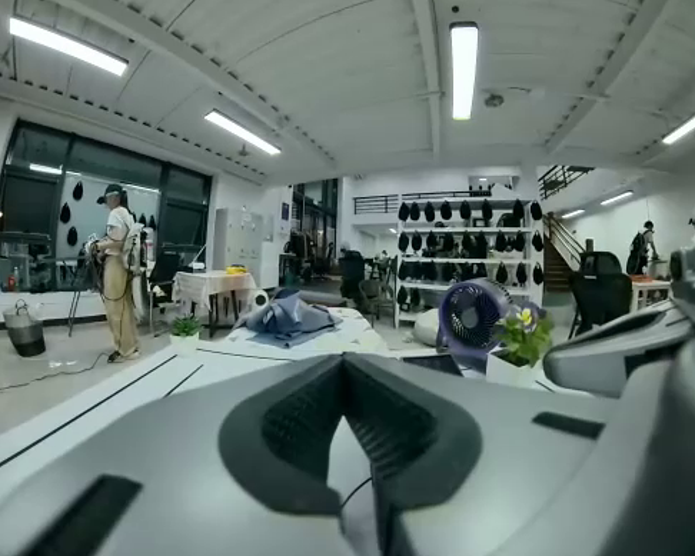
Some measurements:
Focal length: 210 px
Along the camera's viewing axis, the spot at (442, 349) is 0.47 metres out.
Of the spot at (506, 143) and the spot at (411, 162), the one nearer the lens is the spot at (506, 143).
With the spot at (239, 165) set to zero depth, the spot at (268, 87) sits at -2.03 metres.
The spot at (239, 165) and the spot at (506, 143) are 4.97 metres apart.
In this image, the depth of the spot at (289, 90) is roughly 1.88 metres.
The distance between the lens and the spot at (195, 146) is 2.89 metres.
